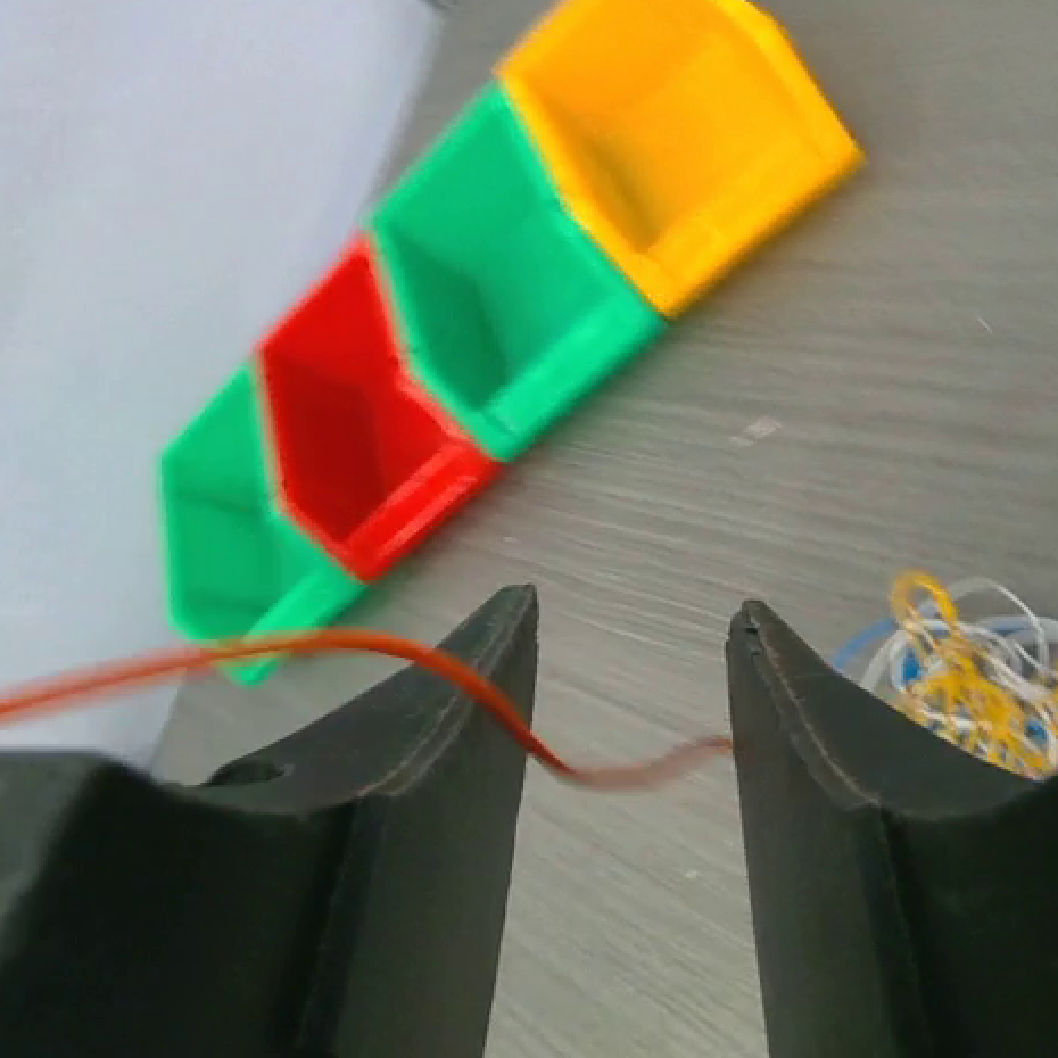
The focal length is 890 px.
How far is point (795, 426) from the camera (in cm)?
41.8
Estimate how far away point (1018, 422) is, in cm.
35.7
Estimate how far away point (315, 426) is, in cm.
57.3
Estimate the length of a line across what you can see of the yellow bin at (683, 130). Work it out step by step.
True size ~ 12.3 cm
Opposite edges: (565, 198), (777, 25)
Size in the image = sqrt((777 - 565)**2 + (198 - 25)**2) = 274 px
